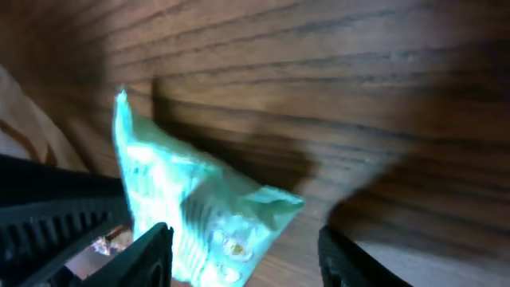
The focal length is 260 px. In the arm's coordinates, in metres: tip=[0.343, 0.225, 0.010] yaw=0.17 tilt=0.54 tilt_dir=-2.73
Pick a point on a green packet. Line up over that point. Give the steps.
Green packet: pixel (227, 214)
Spot straight below the gripper: (252, 237)
Offset right in the image ≈ -0.010 m
Offset up in the image ≈ 0.008 m
Image right, in the arm's axes = (cos(yaw), sin(yaw)) = (cos(0.17), sin(0.17)) = (0.986, 0.169)
Image up, in the arm's axes = (-sin(yaw), cos(yaw)) = (-0.169, 0.986)
Move = offset right · image right + offset up · image up = -0.010 · (0.986, 0.169) + 0.008 · (-0.169, 0.986) = (-0.011, 0.006) m
New position = tip + move = (0.343, 0.225) + (-0.011, 0.006) = (0.332, 0.231) m
Length of the move = √((-0.011)² + 0.006²) = 0.013 m
Lined up to begin with (within 0.02 m)? 0.013 < 0.02, so yes
